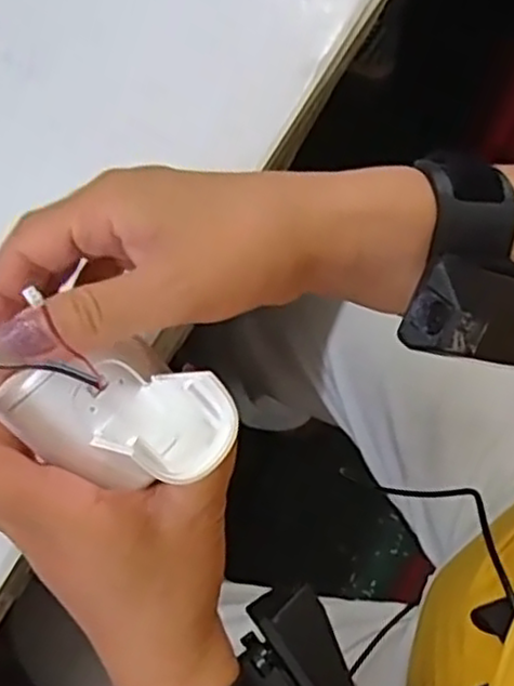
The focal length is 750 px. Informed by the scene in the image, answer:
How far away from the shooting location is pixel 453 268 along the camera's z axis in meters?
0.257

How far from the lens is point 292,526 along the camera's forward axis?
3.407 ft

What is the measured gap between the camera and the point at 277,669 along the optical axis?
0.293m

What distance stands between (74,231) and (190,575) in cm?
12.9

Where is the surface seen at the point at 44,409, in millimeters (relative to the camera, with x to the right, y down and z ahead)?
(-74, 24, 264)

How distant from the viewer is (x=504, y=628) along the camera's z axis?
32.6 cm

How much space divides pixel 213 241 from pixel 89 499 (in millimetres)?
97

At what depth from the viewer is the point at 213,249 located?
0.833ft

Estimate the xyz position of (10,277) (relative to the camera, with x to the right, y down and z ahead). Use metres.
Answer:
(-0.091, -0.023, 0.284)

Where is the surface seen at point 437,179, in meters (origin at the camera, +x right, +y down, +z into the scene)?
(0.068, -0.061, 0.284)

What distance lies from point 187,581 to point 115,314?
0.098m

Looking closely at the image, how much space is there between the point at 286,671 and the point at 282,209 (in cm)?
18.0

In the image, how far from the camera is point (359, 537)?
1053 mm

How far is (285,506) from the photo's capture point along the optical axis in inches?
41.49

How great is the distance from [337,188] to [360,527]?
867 mm

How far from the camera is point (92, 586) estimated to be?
10.07 inches

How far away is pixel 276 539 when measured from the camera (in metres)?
1.012

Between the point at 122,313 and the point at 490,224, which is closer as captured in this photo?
the point at 122,313

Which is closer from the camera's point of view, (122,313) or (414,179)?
(122,313)

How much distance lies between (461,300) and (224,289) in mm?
79
